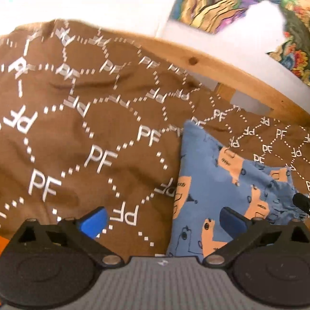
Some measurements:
Query: How far away from the viewer does the brown bedspread near (x=66, y=133) sit?
Result: ~17.2 centimetres.
Query: In this picture, how far from the camera is the spot at (x=155, y=39)?
Result: ~33.8 centimetres.
Query: Depth of the spot at (x=164, y=192) from the viewer?
Result: ~23.1 centimetres.
Query: At what distance from the camera does the spot at (x=56, y=90) appear?
Result: ~17.7 centimetres.
Query: please estimate depth for the pants near (x=219, y=191)
Result: ~20.8 centimetres.
Query: whats closer to the camera the spot at (x=212, y=59) or the spot at (x=119, y=64)
Result: The spot at (x=119, y=64).
